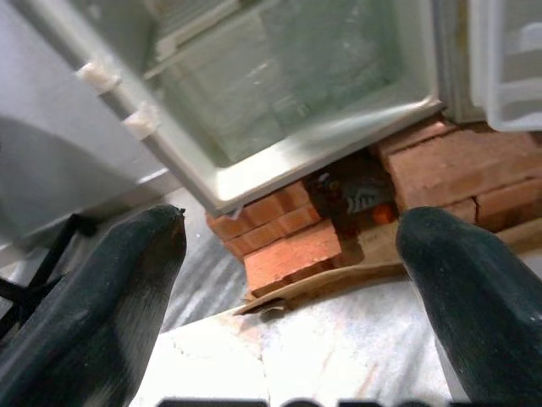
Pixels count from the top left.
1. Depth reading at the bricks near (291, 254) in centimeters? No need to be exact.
The distance between the lens and the bricks near (291, 254) is 73 cm.
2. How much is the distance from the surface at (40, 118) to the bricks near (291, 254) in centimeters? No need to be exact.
The vector from the surface at (40, 118) to the bricks near (291, 254) has a length of 79 cm.
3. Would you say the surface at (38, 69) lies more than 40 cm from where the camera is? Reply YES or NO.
YES
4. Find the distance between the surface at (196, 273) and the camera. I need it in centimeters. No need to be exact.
The camera sees the surface at (196, 273) at a depth of 91 cm.
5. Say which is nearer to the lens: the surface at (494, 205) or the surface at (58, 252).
Out of the surface at (494, 205) and the surface at (58, 252), closest to the camera is the surface at (494, 205).
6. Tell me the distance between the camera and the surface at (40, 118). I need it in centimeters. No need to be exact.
The camera is separated from the surface at (40, 118) by 94 cm.
